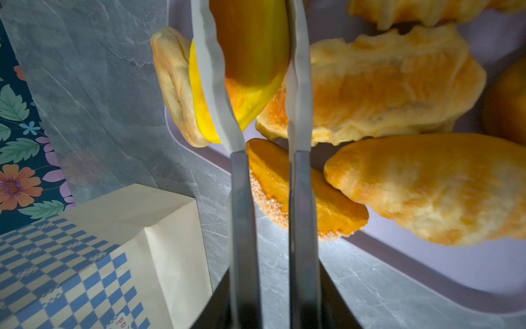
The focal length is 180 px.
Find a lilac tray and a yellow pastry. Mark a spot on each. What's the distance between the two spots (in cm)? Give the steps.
Lilac tray: at (477, 275), depth ~ 15.6 cm
Yellow pastry: at (442, 183), depth ~ 9.3 cm
Gap in the image plane ~ 11.9 cm
Depth gap = 15.6 - 9.3 = 6.3 cm
Distance = sqrt(gap in the image plane**2 + depth gap**2) = sqrt(11.9**2 + 6.3**2) = 13.5 cm
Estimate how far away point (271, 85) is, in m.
0.099
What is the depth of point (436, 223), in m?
0.101
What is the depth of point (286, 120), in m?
0.142
